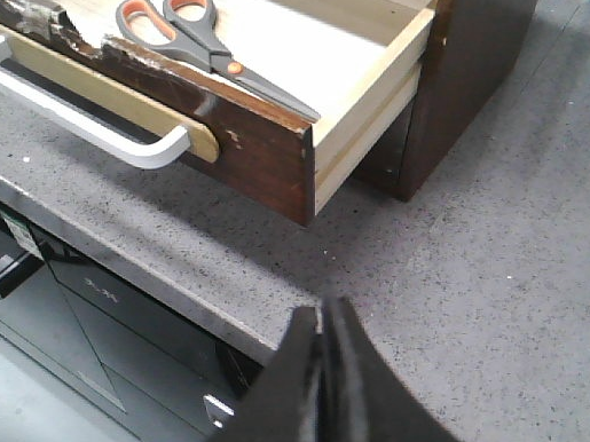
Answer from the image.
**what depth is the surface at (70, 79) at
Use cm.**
36.0 cm.

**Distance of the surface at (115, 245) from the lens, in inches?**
18.0 in.

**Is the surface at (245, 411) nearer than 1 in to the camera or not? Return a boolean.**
False

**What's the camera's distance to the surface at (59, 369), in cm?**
112.5 cm.

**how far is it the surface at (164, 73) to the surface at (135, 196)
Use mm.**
207 mm.

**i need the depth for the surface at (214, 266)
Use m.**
0.443 m.

